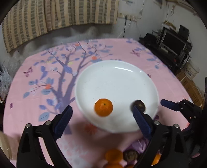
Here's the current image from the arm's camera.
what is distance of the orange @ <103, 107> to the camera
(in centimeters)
17.3cm, roughly.

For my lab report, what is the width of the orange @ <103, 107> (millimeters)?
43mm

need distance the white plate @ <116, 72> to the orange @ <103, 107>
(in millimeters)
approx 162mm

